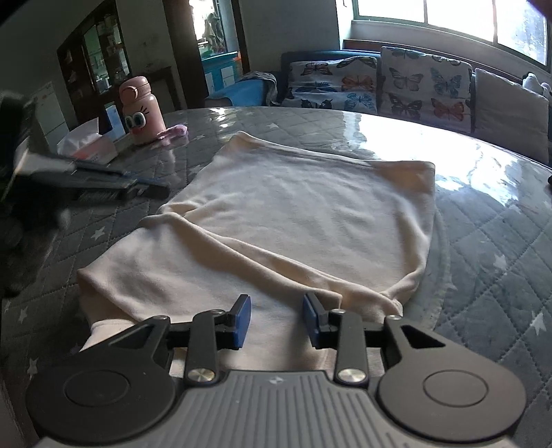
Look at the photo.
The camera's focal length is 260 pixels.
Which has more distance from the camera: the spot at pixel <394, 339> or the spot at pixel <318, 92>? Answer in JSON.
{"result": "spot at pixel <318, 92>"}

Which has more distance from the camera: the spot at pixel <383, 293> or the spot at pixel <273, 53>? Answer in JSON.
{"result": "spot at pixel <273, 53>"}

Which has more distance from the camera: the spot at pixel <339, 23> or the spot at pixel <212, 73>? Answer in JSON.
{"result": "spot at pixel <212, 73>"}

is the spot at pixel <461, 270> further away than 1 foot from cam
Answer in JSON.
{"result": false}

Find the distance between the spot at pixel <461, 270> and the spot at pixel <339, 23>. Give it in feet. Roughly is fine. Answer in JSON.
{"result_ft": 7}

